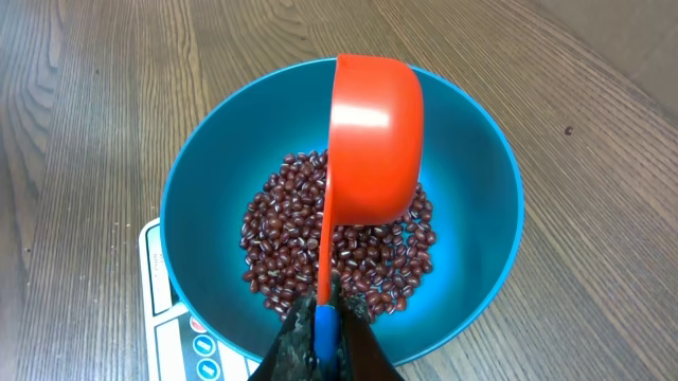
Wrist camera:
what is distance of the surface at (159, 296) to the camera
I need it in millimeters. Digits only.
230
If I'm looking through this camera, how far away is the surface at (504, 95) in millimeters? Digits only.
314
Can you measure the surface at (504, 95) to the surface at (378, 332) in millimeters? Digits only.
248
